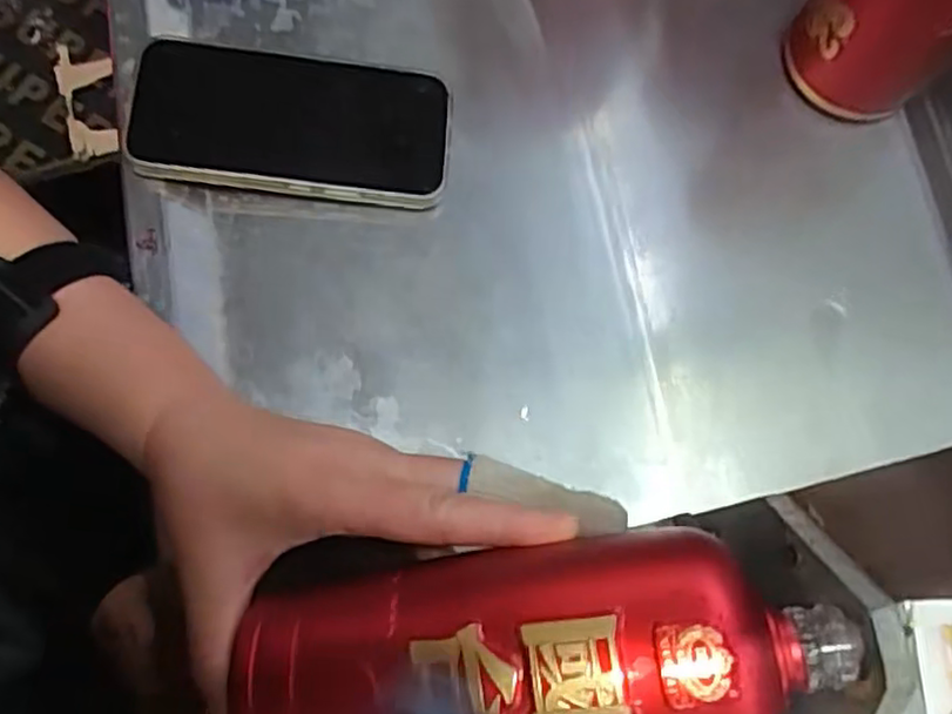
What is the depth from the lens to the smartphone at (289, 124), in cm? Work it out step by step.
Opposite edges: (129, 108), (446, 150)
Physical size parallel to the image plane: about 16.1 cm
Size in the image = sqrt((446 - 129)^2 + (150 - 108)^2) = 320 px
Focal length: about 760 px
Distance = focal length * physical size / size in the image = 760 * 16.1 / 320 = 38.2 cm
